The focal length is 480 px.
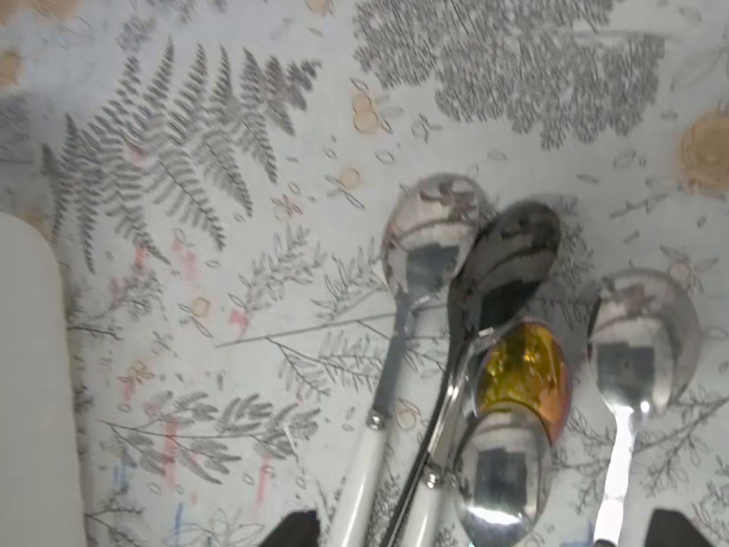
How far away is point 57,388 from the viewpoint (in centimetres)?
25.3

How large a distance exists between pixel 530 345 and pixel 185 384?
158 mm

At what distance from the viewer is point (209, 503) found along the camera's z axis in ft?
0.76

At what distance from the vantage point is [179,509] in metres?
0.24

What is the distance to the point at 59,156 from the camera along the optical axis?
0.929ft

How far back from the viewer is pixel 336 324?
0.21m

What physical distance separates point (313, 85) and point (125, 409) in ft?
0.53

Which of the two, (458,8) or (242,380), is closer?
(458,8)

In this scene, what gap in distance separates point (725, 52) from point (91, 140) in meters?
0.29

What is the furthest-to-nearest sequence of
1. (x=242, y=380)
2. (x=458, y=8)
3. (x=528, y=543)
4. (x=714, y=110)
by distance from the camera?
(x=242, y=380)
(x=458, y=8)
(x=528, y=543)
(x=714, y=110)

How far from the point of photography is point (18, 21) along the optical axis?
0.30m

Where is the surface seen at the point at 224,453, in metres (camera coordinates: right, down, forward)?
(-0.056, 0.072, 0.230)

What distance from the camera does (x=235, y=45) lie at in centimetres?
24.3

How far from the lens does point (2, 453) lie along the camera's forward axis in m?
0.23

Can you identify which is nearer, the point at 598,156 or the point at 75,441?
the point at 598,156

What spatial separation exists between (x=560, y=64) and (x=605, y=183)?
0.05m

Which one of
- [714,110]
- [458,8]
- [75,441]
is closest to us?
[714,110]

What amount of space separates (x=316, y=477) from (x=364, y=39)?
174 mm

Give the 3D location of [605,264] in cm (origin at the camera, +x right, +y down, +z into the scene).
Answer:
(8.9, -0.3, 16.4)

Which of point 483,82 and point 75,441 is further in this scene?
point 75,441

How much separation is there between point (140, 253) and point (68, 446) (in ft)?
0.27

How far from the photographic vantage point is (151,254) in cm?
25.4

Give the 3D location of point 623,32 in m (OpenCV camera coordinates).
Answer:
(0.098, -0.087, 0.165)
